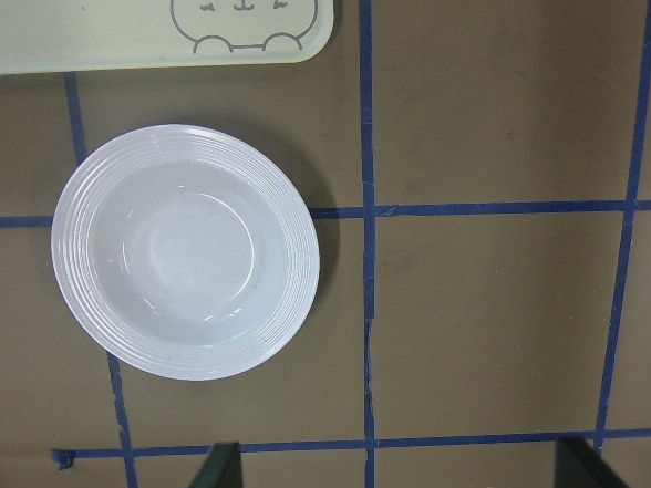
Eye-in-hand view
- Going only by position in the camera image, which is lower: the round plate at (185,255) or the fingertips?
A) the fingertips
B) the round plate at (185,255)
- A
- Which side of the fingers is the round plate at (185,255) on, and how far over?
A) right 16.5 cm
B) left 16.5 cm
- B
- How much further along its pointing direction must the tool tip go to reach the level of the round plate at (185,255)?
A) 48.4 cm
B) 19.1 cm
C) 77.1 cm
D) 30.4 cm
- D
